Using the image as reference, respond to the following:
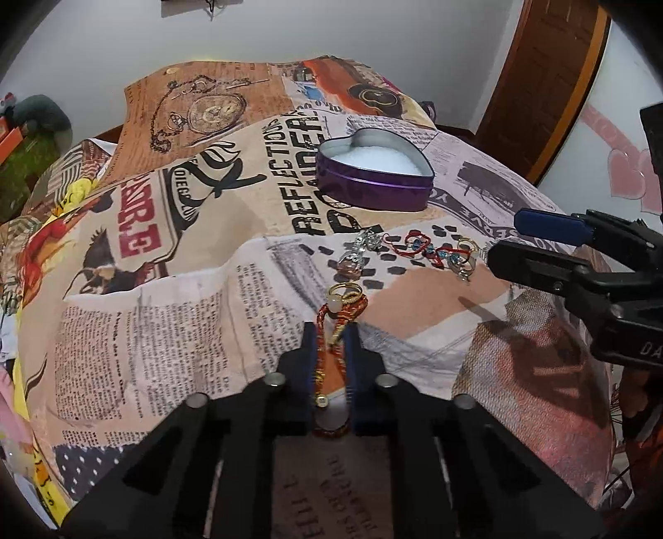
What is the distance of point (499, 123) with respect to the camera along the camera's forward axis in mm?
1460

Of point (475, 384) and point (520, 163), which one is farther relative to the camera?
point (520, 163)

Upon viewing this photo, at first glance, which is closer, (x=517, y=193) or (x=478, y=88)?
(x=517, y=193)

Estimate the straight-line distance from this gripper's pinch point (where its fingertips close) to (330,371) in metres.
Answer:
0.026

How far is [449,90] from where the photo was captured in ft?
4.716

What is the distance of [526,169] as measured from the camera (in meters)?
1.375

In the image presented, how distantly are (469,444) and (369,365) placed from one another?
47 millimetres

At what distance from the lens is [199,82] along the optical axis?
1.345 ft

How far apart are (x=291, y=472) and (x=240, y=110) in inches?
21.63

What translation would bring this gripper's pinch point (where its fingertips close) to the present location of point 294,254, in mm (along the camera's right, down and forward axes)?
(-22, -42, 20)

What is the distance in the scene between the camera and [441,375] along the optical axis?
103mm

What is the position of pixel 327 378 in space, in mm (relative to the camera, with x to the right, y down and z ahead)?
(-2, 49, 105)

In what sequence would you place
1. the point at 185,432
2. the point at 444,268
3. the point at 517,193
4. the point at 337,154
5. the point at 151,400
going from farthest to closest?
the point at 517,193 → the point at 337,154 → the point at 444,268 → the point at 151,400 → the point at 185,432

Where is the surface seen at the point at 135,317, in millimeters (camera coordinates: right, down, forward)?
(-121, 31, 120)

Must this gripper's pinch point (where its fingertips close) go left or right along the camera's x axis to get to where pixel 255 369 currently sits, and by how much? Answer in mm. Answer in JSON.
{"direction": "left", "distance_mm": 34}

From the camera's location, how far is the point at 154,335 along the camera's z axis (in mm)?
118

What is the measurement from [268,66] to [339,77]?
0.771ft

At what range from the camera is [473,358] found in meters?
0.107

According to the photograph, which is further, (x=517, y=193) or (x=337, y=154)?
(x=517, y=193)

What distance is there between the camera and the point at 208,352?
0.115 metres

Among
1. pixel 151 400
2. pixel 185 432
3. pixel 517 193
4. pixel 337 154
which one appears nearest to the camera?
pixel 185 432

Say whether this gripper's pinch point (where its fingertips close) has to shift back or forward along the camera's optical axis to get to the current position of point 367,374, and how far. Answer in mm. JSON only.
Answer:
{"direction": "back", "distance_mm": 50}

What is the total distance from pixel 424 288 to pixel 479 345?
0.048m

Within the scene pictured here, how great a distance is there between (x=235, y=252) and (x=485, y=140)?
2290mm

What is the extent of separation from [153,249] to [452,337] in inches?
8.62

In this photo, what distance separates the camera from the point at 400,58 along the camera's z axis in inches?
45.76

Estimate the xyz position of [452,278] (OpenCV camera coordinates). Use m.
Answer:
(0.081, 0.007, 0.158)
